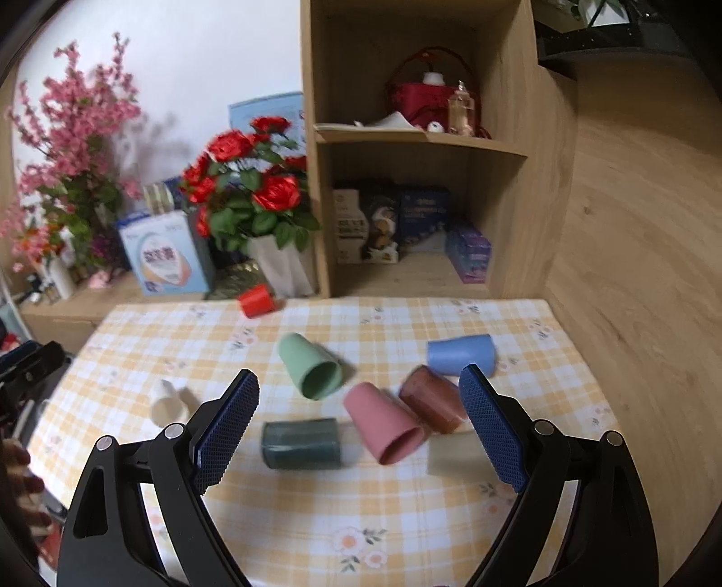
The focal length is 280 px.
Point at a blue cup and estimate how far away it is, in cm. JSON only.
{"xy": [447, 357], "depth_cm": 40.1}
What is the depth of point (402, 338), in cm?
51.0
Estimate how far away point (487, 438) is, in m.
0.082
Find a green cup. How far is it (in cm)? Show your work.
Position in the image: (324, 374)
Opposite edges: (286, 334), (331, 393)
Apparent size = √((331 - 286)² + (393 - 334)²) = 74 px
Actual size ≈ 11.8 cm
Depth = focal length × actual size / apparent size = 280 × 11.8 / 74 = 44.6 cm
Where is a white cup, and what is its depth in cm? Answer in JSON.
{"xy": [169, 408], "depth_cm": 33.7}
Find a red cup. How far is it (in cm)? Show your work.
Position in the image: (256, 302)
Opposite edges: (250, 289), (262, 314)
Apparent size = √((262 - 250)² + (314 - 289)²) = 28 px
Actual size ≈ 5.8 cm
Depth = focal length × actual size / apparent size = 280 × 5.8 / 28 = 58.0 cm
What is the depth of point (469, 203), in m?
0.760
